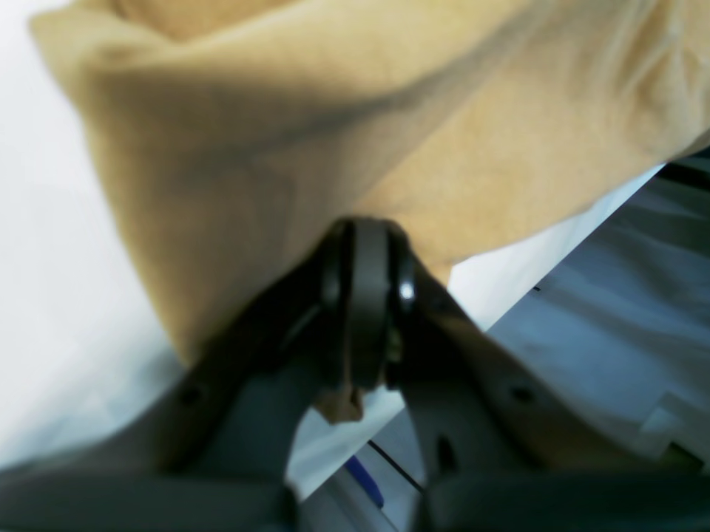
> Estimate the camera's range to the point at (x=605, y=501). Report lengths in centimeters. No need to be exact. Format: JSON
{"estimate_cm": 4}
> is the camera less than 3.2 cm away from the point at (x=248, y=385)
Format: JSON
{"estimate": false}
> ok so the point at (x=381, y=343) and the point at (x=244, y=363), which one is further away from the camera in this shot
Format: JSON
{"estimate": "point at (x=381, y=343)"}
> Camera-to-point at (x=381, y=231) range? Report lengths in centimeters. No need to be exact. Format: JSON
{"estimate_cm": 10}
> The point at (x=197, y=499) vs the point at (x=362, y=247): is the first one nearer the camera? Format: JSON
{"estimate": true}
